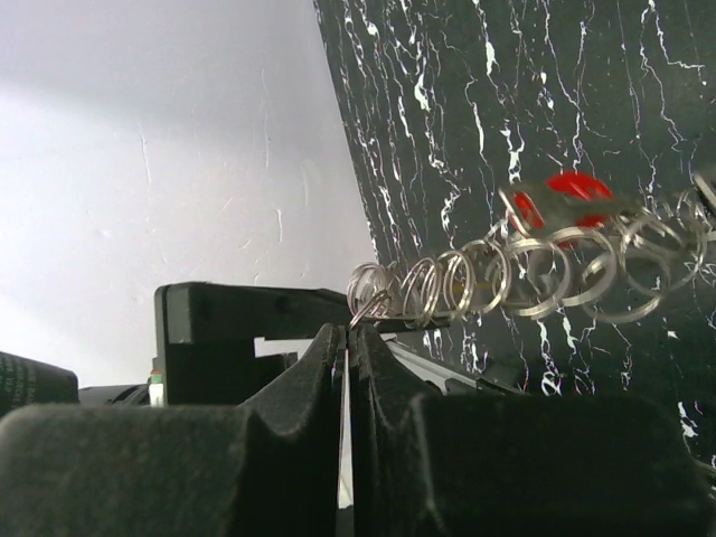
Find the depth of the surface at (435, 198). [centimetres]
54.7 cm or so.
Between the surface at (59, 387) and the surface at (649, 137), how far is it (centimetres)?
Around 36.6 cm.
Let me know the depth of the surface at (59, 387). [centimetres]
19.4 cm from the camera.
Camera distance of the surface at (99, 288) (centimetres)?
That's 66.9 cm.
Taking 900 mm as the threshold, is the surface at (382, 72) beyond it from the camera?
No
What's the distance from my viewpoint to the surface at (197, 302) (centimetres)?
15.6 cm, roughly.
